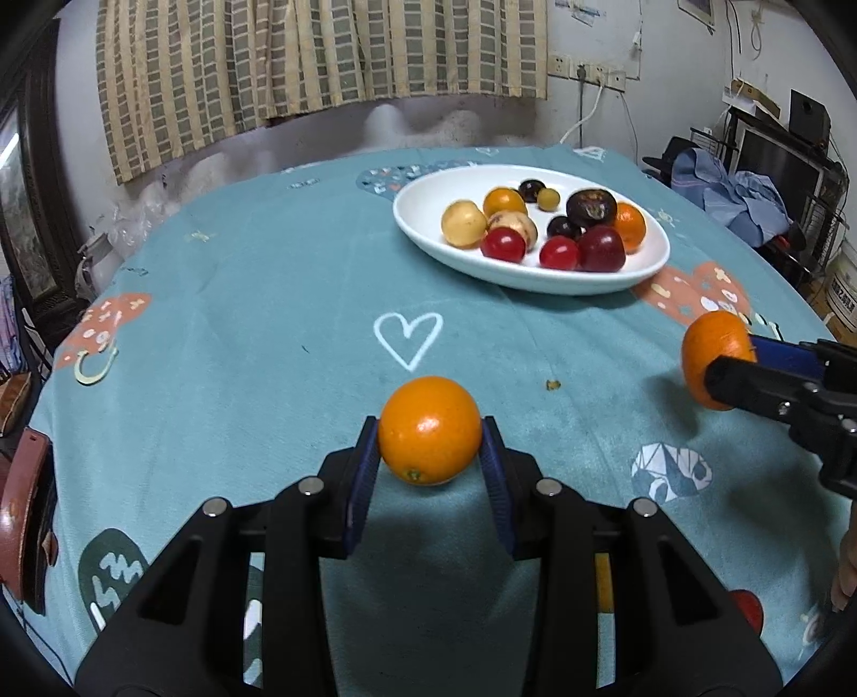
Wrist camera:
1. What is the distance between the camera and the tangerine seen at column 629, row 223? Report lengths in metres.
Approximately 0.232 metres.
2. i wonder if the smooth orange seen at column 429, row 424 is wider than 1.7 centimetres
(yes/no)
Yes.
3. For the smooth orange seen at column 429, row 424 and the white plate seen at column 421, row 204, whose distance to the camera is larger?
The white plate.
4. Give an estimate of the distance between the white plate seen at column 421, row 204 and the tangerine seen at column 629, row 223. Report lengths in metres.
Approximately 0.197 metres.
